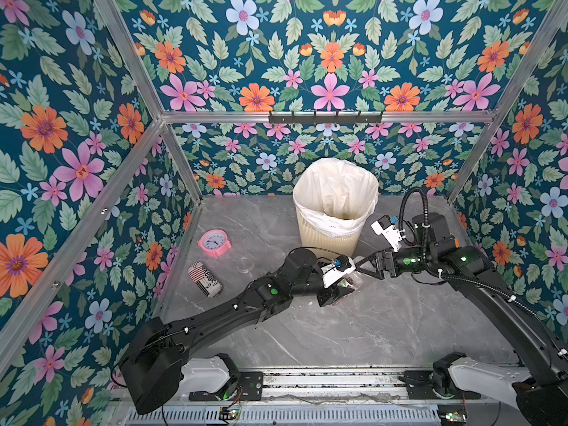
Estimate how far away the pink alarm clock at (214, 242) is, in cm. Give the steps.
Opposite edges: (203, 250), (225, 233)
Physical size ≈ 10.4 cm
Apparent size = √((225 - 203)² + (250 - 233)²) = 28 px
Focal length ≈ 270 px
Distance from the camera = focal length × physical size / apparent size = 270 × 10.4 / 28 = 100.3 cm
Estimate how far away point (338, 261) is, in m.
0.624
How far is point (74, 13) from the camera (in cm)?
63.2
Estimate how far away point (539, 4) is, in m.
0.711
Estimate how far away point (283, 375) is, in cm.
78.1
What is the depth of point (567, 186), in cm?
70.7
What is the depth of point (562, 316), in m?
0.731
